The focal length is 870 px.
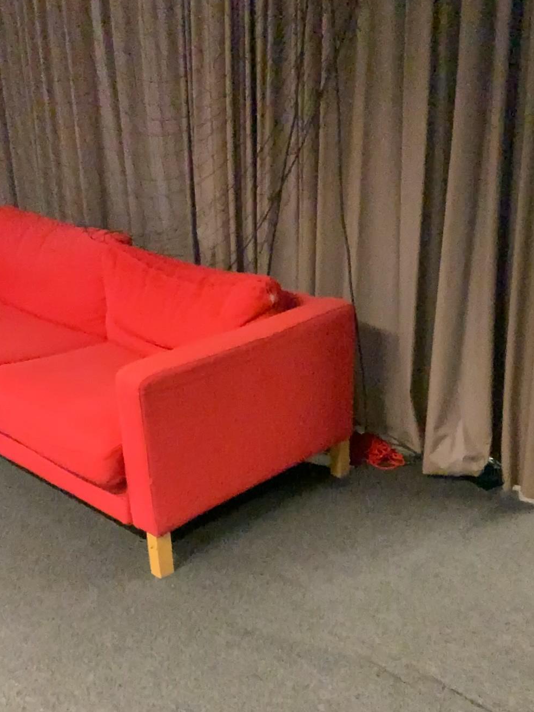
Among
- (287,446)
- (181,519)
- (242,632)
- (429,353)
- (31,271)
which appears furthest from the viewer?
(31,271)

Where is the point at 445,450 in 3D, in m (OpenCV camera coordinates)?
(0.62, 0.33, 2.97)

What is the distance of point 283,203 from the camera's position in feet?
10.3

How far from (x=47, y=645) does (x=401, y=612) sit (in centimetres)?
94

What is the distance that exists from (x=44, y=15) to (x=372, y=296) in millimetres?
2123

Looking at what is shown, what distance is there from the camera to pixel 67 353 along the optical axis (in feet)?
10.4

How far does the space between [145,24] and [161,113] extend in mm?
344

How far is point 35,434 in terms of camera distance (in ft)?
8.66

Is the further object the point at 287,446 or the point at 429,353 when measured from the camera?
the point at 429,353

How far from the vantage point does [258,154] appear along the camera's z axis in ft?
10.4

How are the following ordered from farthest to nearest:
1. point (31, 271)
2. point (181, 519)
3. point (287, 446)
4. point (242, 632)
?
1. point (31, 271)
2. point (287, 446)
3. point (181, 519)
4. point (242, 632)

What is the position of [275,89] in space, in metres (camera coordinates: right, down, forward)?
(0.03, -0.92, 3.05)

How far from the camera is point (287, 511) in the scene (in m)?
2.83

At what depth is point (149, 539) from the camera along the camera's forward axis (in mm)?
2481

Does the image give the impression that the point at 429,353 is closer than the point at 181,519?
No

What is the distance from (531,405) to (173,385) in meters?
1.15

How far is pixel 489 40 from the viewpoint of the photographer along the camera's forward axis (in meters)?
2.56

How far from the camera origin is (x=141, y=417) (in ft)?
7.73

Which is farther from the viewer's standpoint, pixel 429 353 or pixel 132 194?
pixel 132 194

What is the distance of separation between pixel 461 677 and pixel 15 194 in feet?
11.2

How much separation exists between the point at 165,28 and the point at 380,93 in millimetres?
1091

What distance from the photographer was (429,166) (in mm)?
2777

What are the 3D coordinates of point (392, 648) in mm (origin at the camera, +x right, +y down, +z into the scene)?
(321, 748, 2174)
